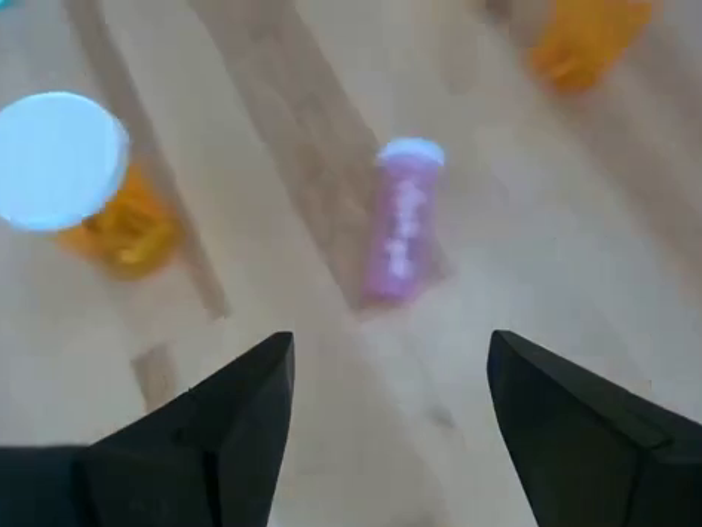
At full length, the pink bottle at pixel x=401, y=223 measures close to 2.9 inches.
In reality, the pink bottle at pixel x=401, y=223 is 1.0 inches wide.
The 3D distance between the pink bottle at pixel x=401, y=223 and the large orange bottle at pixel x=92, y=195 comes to 4.8 inches.
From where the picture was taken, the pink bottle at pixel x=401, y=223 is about 8.3 inches away.
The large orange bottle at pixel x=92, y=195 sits 5.4 inches from the camera.
